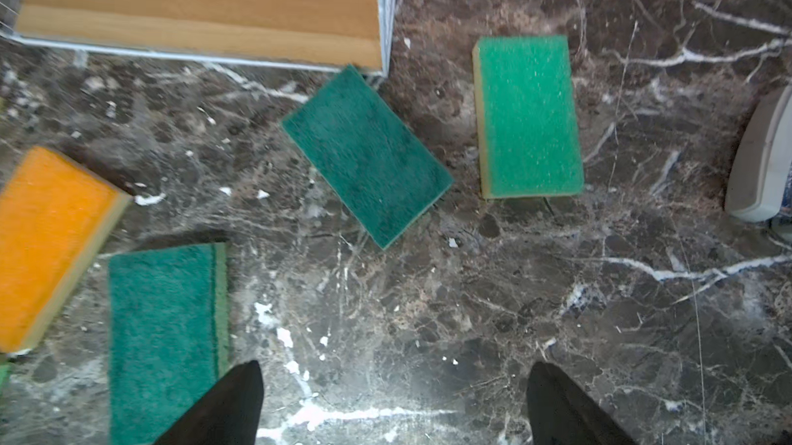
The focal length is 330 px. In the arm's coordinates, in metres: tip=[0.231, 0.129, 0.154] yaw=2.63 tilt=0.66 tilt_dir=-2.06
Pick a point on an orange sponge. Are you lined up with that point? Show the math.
Orange sponge: pixel (3, 288)
Spot straight below the gripper: (395, 308)
Offset right in the picture ≈ -0.266 m
Offset up in the picture ≈ 0.012 m
Picture right, in the arm's axes = (cos(yaw), sin(yaw)) = (cos(2.63), sin(2.63)) = (-0.872, 0.490)
Picture up, in the arm's axes = (-sin(yaw), cos(yaw)) = (-0.490, -0.872)
Move = offset right × picture right + offset up × picture up = -0.266 × (-0.872, 0.490) + 0.012 × (-0.490, -0.872) = (0.226, -0.141) m
New position = tip + move = (0.231, 0.129) + (0.226, -0.141) = (0.457, -0.012) m
Distance to move = √(0.226² + (-0.141)²) = 0.266 m
Lined up (within 0.02 m)? 0.266 ≥ 0.02, so no
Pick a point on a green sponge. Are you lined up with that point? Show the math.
Green sponge: pixel (169, 347)
Spot straight below the gripper: (395, 308)
Offset right in the picture ≈ -0.150 m
Offset up in the picture ≈ -0.022 m
Picture right, in the arm's axes = (cos(yaw), sin(yaw)) = (cos(2.63), sin(2.63)) = (-0.872, 0.490)
Picture up, in the arm's axes = (-sin(yaw), cos(yaw)) = (-0.490, -0.872)
Move = offset right × picture right + offset up × picture up = -0.150 × (-0.872, 0.490) + (-0.022) × (-0.490, -0.872) = (0.142, -0.054) m
New position = tip + move = (0.231, 0.129) + (0.142, -0.054) = (0.373, 0.075) m
Distance to move = √(0.142² + (-0.054)²) = 0.152 m
Lined up (within 0.02 m)? 0.152 ≥ 0.02, so no
